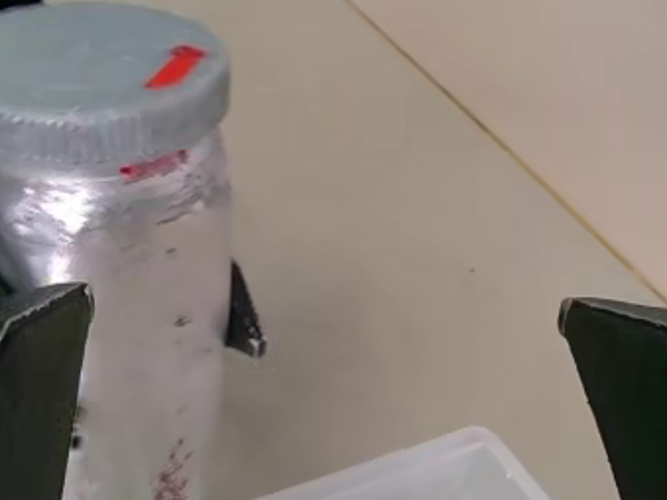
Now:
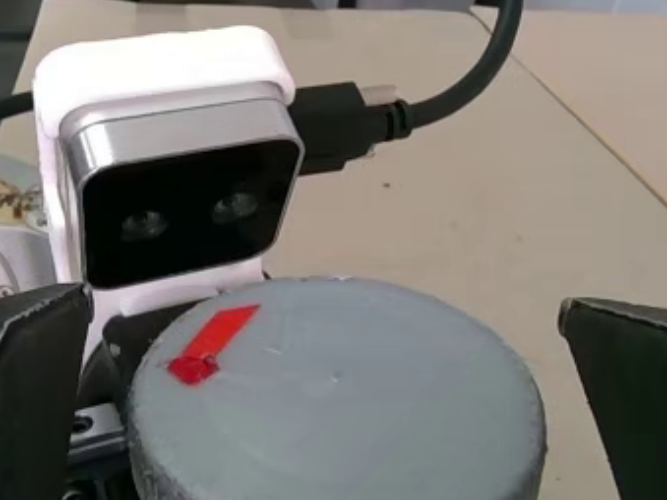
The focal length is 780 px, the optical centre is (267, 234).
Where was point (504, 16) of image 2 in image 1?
out of view
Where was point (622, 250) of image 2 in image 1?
[377, 98]
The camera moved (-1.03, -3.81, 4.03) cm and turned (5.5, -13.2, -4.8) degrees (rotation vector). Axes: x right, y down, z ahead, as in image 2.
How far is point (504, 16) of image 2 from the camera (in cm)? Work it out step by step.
Match in image 1: out of view, so can't triangulate
Depth ~ 18.8 cm
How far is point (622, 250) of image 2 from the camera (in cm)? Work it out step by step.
Match in image 1: (377, 98)
Lens distortion: small
Corrected for the turn = (377, 98) rotated by (-5.5, 13.2, 4.8) degrees = (576, 186)
Disparity in y = 186 - 250 = -64 px
Pixels from centre = 186 - 234 = -48 px
Depth = (focal length * move down - pixels from centre * move ahead) / disparity = (780 * (-3.81) - (-48) * 4.03) / (-64) = (-2971.8 - (-193.44)) / (-64) = -2778.36 / (-64) = 43.4 cm
